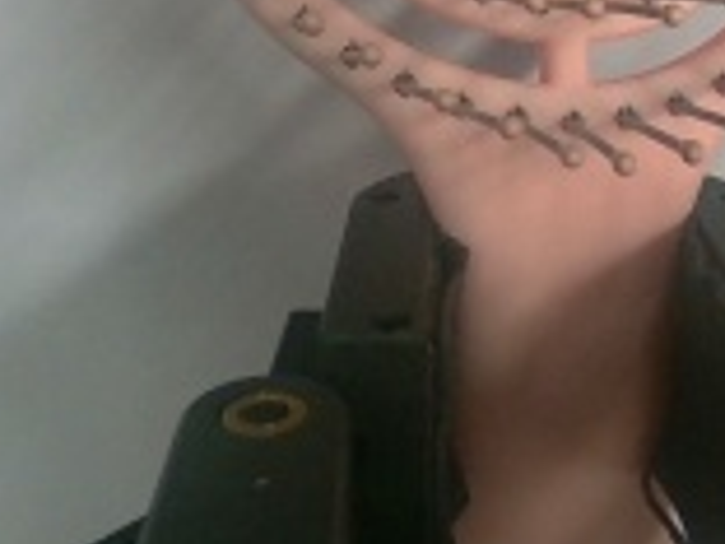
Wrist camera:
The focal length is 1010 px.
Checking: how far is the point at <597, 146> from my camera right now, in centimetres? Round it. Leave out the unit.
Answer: 9
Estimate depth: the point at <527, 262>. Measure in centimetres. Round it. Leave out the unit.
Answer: 9
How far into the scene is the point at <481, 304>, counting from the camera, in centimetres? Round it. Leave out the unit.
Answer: 9
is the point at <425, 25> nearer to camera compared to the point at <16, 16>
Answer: yep
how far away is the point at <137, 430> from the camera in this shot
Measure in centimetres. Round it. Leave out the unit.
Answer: 13
